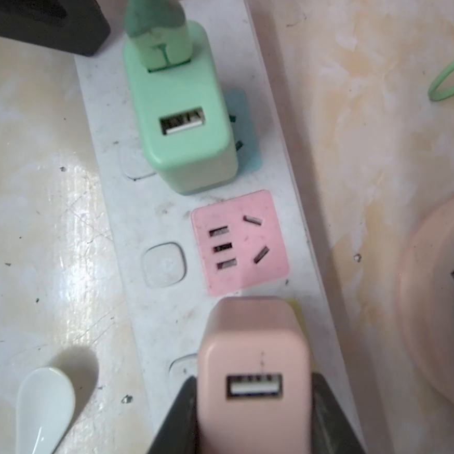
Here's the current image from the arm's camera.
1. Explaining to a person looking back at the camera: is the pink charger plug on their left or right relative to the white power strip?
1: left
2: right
1
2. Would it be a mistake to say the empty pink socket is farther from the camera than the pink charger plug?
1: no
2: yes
1
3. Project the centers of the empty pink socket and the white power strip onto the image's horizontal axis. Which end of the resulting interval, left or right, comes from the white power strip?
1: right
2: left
2
